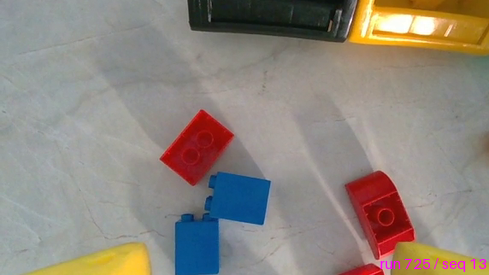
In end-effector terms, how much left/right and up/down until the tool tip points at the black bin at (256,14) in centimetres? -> Translate 0.9 cm to the left and 4.4 cm up.
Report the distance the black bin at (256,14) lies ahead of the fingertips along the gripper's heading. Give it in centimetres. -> About 19.2 cm.
